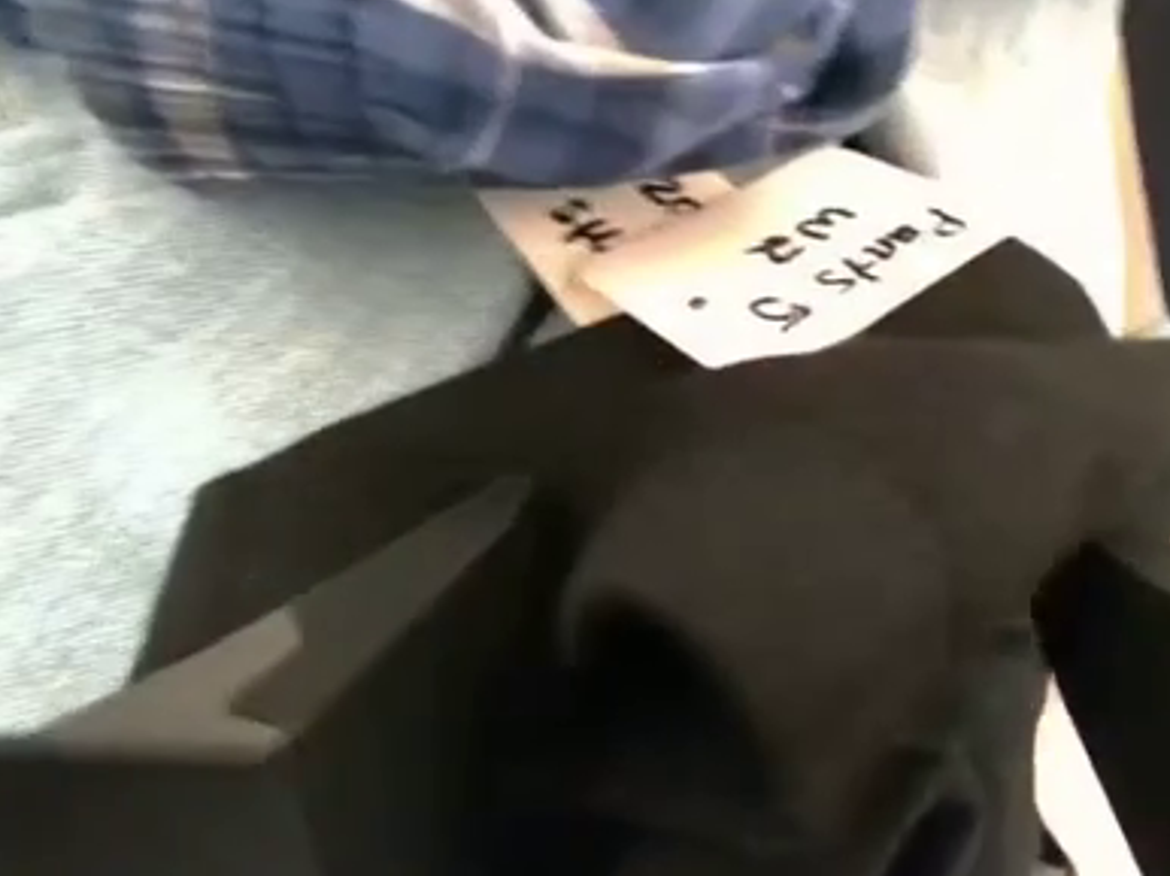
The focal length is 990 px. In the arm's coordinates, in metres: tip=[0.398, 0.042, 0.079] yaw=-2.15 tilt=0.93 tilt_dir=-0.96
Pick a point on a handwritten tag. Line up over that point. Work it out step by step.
Handwritten tag: pixel (780, 259)
Spot straight below the gripper: (784, 558)
Offset right in the image ~ -0.002 m
Offset up in the image ~ 0.037 m
Image right, in the arm's axes = (cos(yaw), sin(yaw)) = (cos(-2.15), sin(-2.15)) = (-0.547, -0.837)
Image up, in the arm's axes = (-sin(yaw), cos(yaw)) = (0.837, -0.547)
Move = offset right * image right + offset up * image up = -0.002 * (-0.547, -0.837) + 0.037 * (0.837, -0.547) = (0.032, -0.019) m
New position = tip + move = (0.398, 0.042) + (0.032, -0.019) = (0.430, 0.023) m
Distance to move = sqrt(0.032**2 + (-0.019)**2) = 0.037 m
Already lined up (within 0.02 m)? 0.037 >= 0.02, so no
